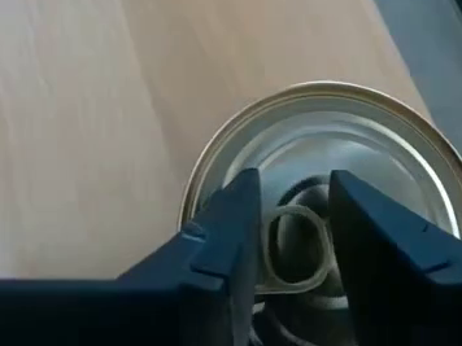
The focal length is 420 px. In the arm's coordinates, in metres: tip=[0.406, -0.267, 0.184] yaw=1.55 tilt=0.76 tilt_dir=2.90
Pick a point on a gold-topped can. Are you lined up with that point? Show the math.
Gold-topped can: at (395, 156)
Where the gripper would land if lowered straight down: (278, 213)
Gap right in the image ~ 0.023 m
Gap up in the image ~ 0.009 m
Image right, in the arm's axes = (cos(yaw), sin(yaw)) = (cos(1.55), sin(1.55)) = (0.021, 1.000)
Image up, in the arm's axes = (-sin(yaw), cos(yaw)) = (-1.000, 0.021)
Move = gap right * image right + gap up * image up = 0.023 * (0.021, 1.000) + 0.009 * (-1.000, 0.021) = (-0.009, 0.023) m
Goal = tip + move = (0.406, -0.267) + (-0.009, 0.023) = (0.397, -0.244) m
Length of the move = sqrt((-0.009)**2 + 0.023**2) = 0.025 m
Lined up (within 0.02 m)? 0.025 >= 0.02, so no
